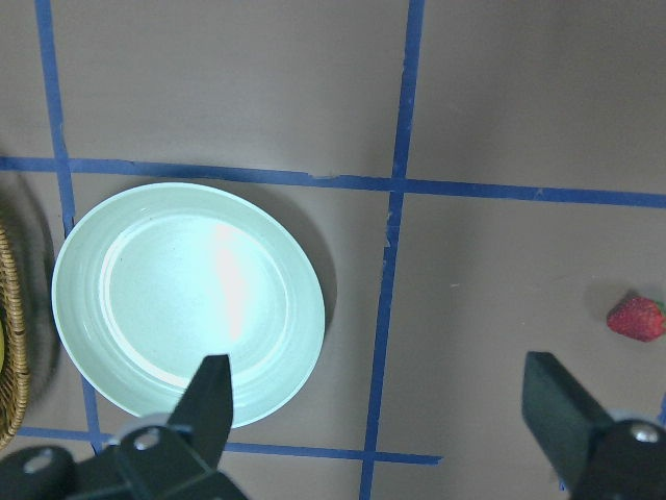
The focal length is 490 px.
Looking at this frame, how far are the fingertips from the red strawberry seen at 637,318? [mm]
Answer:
273 millimeters
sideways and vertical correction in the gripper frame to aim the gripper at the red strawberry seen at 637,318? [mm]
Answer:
right: 196 millimeters, down: 49 millimeters
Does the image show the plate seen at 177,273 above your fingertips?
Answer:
yep
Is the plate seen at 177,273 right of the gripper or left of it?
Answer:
left
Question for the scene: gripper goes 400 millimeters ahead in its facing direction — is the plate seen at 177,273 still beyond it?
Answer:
nope
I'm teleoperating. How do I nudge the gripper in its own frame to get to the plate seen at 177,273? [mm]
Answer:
left: 138 millimeters, down: 21 millimeters, forward: 199 millimeters
